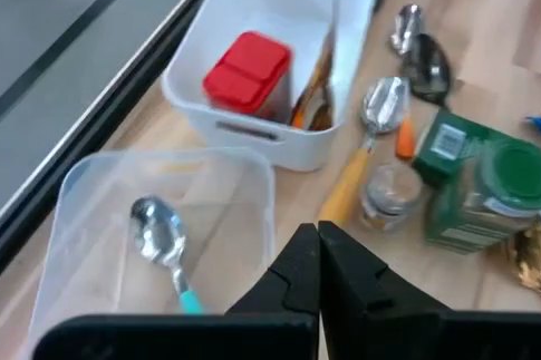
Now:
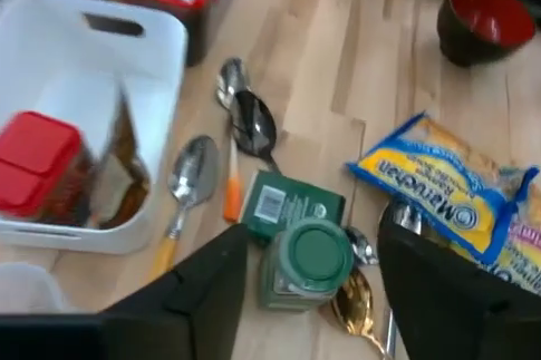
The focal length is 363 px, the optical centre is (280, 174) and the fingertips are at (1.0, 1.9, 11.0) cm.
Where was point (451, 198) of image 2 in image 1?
out of view
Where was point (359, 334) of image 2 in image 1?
[532, 285]
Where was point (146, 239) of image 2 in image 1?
[325, 160]
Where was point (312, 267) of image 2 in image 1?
[516, 185]
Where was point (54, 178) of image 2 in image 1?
[270, 87]
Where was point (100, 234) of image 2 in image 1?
[301, 138]
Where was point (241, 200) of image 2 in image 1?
[415, 139]
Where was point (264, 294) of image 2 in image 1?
[443, 220]
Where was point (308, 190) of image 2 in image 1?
[489, 133]
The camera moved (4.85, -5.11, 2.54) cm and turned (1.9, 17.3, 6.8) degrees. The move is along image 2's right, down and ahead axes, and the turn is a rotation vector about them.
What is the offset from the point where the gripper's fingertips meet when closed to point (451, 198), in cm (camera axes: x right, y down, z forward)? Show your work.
Match in image 1: out of view, so can't triangulate
Estimated depth: about 30.6 cm
Right of the camera = (x - centre x) * depth / focal length = (451 - 280) * 30.6 / 363 = 14.4 cm
Down from the camera = (y - centre y) * depth / focal length = (198 - 174) * 30.6 / 363 = 2.0 cm
Offset = (right, down, depth) - fingertips = (14.4, 2.0, 30.6) - (1.0, 1.9, 11.0) = (13.4, 0.1, 19.6) cm
Would the fingertips close on that exact spot? no
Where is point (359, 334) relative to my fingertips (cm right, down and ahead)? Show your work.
Match in image 1: (532, 285)
Lens distortion: small
With the camera's turn undone = (532, 285) rotated by (-1.9, -17.3, -6.8) degrees = (406, 261)
Disparity in y = 261 - 334 = -73 px
Pixels from centre = 261 - 174 = 87 px
Depth = (focal length * move down - pixels from centre * move ahead) / disparity = (363 * (-5.11) - 87 * 2.54) / (-73) = (-1854.93 - 220.98) / (-73) = -2075.91 / (-73) = 28.4 cm
Right of the camera: about 6.2 cm
Down from the camera: about 12.7 cm
Offset = (right, down, depth) - fingertips = (6.2, 12.7, 28.4) - (1.0, 1.9, 11.0) = (5.2, 10.8, 17.4) cm
Would the fingertips close on that exact spot? no
